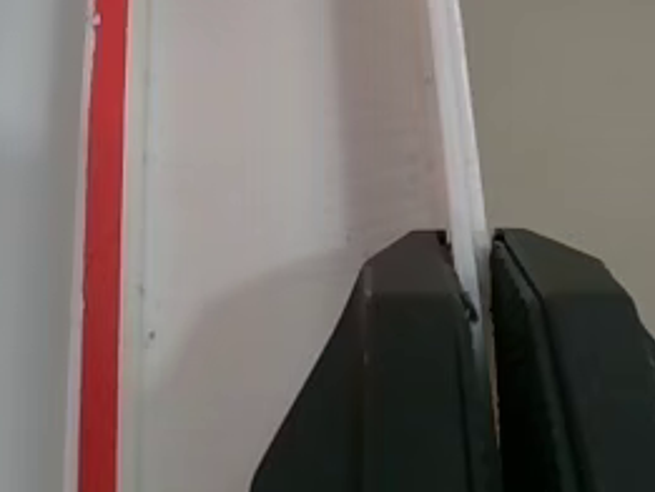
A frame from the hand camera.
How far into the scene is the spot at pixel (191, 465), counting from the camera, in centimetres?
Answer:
10.7 centimetres
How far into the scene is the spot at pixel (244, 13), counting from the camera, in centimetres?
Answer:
13.0 centimetres
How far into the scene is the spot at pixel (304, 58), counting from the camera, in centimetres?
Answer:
12.6 centimetres
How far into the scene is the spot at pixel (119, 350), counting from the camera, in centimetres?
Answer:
11.3 centimetres
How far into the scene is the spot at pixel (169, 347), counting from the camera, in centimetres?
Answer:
11.3 centimetres
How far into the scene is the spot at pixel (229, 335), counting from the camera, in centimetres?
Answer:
11.3 centimetres
